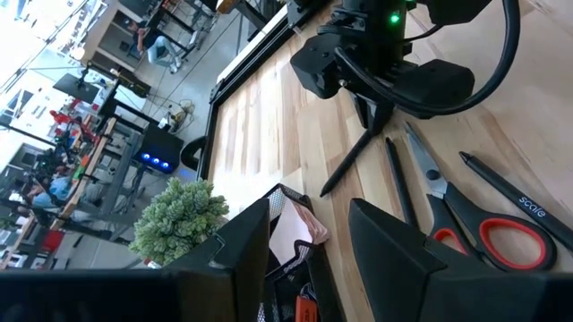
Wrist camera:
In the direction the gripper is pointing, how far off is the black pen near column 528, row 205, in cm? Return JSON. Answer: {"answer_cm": 9.0}
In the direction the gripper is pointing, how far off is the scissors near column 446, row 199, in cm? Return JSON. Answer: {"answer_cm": 13.6}
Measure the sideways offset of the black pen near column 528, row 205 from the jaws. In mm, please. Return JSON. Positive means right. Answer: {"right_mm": 164}
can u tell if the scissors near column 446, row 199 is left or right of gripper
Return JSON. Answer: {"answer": "right"}
